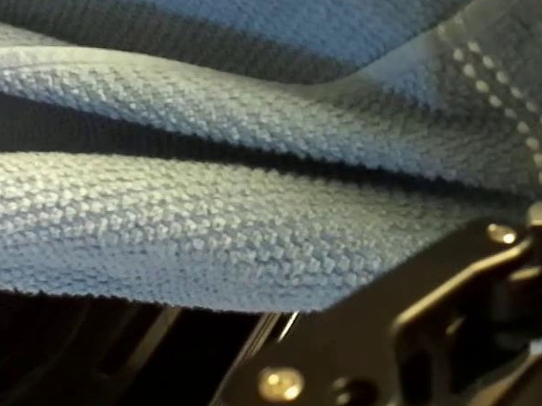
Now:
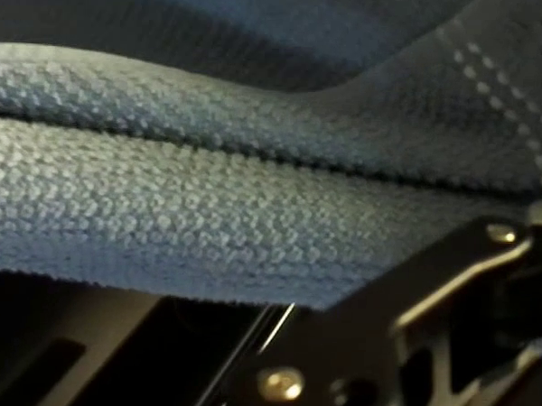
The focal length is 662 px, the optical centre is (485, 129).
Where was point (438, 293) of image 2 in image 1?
on the gripper
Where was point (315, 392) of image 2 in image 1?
on the gripper
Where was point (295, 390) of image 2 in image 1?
on the gripper
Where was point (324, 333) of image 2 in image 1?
on the gripper
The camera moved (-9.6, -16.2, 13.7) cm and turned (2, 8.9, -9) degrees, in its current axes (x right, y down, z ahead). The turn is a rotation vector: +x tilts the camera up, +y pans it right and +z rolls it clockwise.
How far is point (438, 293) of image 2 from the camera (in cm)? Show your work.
Match in image 1: it moves with the camera, so can't triangulate
Depth ≈ 10.4 cm
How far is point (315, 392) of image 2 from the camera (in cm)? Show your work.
Match in image 1: it moves with the camera, so can't triangulate
Depth ≈ 8.4 cm
